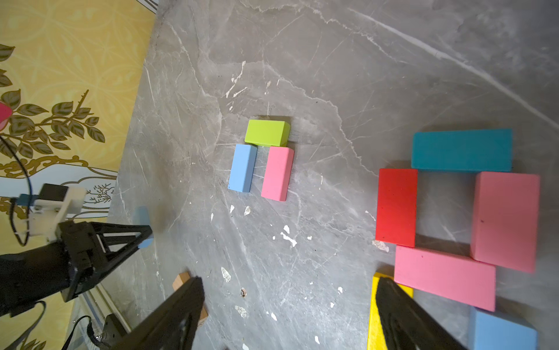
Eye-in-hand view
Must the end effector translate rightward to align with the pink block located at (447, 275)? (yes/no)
Yes.
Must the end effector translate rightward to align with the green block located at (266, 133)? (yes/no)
No.
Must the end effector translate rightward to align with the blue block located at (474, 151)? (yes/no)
Yes.
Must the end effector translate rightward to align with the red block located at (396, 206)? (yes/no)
Yes.
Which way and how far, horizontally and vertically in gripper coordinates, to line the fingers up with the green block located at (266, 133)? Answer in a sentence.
Move the gripper 2.5 cm to the left and 2.2 cm up.
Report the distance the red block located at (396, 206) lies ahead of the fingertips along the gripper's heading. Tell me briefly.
Close to 7.7 cm.
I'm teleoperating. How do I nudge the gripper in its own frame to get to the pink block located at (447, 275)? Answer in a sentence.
The fingertips will meet the pink block located at (447, 275) after a gripper-frame move of 11.8 cm to the right, 3.8 cm down and 3.8 cm forward.
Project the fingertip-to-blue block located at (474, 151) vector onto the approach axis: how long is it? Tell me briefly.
Around 7.7 cm to go.
